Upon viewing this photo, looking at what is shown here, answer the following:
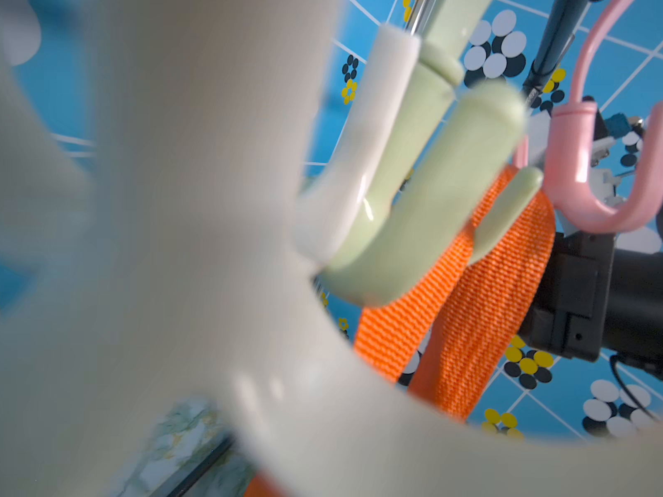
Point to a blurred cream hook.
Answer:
(195,257)

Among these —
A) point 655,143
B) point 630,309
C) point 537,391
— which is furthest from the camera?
point 537,391

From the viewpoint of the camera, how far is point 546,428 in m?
0.51

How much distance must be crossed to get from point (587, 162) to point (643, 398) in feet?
1.70

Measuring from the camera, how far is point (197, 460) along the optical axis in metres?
0.41

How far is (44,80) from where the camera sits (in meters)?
0.21

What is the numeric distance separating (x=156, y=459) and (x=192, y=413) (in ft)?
0.21

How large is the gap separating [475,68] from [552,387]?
21.82 inches

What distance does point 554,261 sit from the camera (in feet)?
0.47

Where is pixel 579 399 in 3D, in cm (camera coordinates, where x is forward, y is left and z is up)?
(47.0, -43.4, -24.7)

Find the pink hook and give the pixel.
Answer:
(572,172)

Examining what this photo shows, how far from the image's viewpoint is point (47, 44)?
202 millimetres

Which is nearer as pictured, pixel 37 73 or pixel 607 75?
pixel 37 73

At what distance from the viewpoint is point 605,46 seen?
0.35m

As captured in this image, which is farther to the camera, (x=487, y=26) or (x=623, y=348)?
(x=487, y=26)

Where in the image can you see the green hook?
(434,224)

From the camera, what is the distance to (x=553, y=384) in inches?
19.28

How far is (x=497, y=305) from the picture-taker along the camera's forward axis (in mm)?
131

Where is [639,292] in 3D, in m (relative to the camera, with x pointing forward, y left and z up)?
(0.135, -0.160, -0.022)

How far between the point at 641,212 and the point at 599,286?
3.7 centimetres
